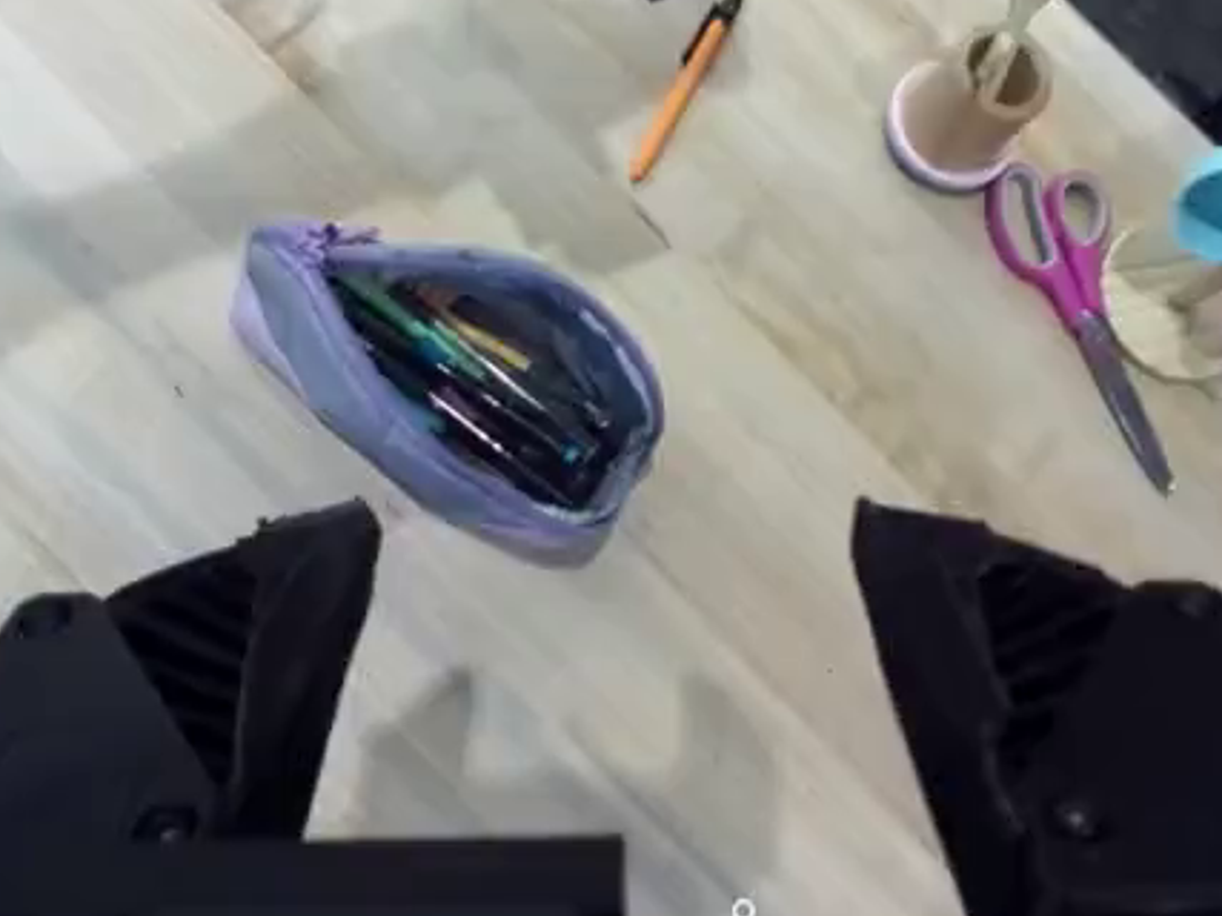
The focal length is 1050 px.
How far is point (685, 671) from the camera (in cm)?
53.0
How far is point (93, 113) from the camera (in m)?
0.541
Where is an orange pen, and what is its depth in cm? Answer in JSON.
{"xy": [705, 47], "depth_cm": 60.1}
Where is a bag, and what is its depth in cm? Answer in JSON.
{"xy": [330, 284], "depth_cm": 47.2}
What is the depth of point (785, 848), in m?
0.519
